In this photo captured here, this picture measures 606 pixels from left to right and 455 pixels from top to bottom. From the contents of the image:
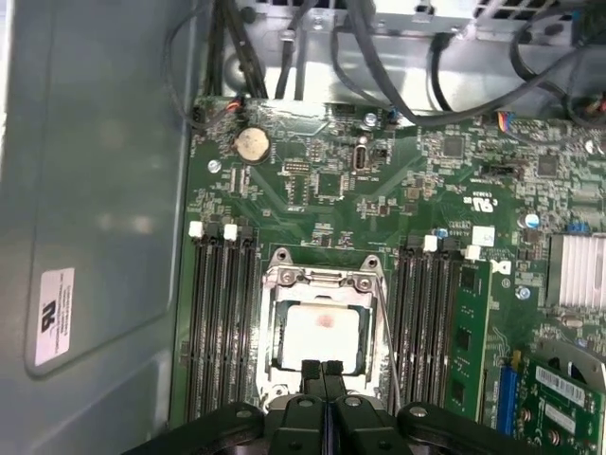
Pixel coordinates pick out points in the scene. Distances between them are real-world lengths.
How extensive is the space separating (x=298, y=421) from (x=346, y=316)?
0.12m

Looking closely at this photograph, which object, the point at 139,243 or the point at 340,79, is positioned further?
the point at 340,79

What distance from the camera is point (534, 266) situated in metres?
0.23

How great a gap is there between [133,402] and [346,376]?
11.7 centimetres

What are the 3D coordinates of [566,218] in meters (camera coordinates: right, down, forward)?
(0.162, -0.008, 0.227)

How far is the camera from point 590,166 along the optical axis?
22.6 cm

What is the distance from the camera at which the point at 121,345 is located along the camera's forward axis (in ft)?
0.57

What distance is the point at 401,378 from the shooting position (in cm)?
22.7

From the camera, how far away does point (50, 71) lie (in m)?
0.11

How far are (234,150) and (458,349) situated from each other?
17.7cm

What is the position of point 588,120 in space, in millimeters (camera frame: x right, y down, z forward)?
(173, -67, 224)

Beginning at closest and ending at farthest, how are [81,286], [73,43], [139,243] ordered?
1. [73,43]
2. [81,286]
3. [139,243]

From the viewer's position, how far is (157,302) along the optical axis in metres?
0.21

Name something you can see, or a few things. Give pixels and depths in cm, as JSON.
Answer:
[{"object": "cpu cover", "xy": [320, 281], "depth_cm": 22.6}]

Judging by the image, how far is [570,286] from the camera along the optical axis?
0.716 feet

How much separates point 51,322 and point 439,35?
258 millimetres

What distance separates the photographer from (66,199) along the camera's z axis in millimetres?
123

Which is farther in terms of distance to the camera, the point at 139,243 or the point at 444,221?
the point at 444,221
